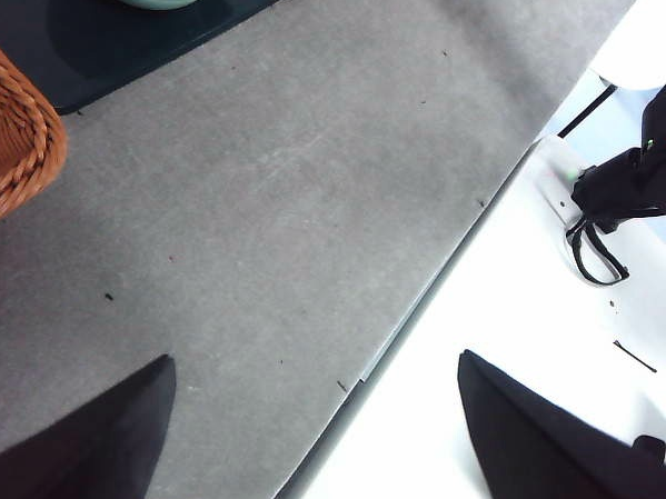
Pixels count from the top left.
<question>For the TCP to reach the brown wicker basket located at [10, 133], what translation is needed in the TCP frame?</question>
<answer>Left 15.7 cm, up 3.4 cm, forward 15.5 cm.</answer>
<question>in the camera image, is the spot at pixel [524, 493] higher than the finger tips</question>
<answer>No.</answer>
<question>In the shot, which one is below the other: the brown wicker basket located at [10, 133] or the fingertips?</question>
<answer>The fingertips.</answer>
